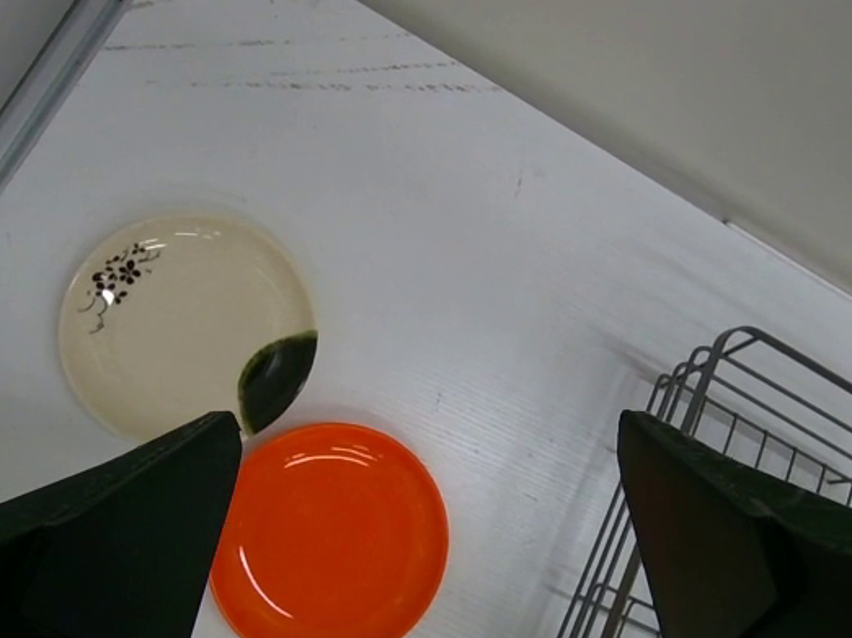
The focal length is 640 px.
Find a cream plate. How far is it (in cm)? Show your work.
Pixel: (181, 322)
Edges: (57, 335), (313, 319)
Apparent size = √((313 - 57)² + (335 - 319)²) = 256 px
Real size ≈ 15.4 cm
Distance from the camera = focal length × real size / apparent size = 640 × 15.4 / 256 = 38.5 cm
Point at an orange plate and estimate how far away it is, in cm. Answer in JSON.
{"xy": [330, 544], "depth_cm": 41.0}
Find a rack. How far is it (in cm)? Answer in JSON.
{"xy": [738, 382], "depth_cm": 51.5}
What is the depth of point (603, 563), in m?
0.46
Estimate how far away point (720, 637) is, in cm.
9.2
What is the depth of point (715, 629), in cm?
9.3
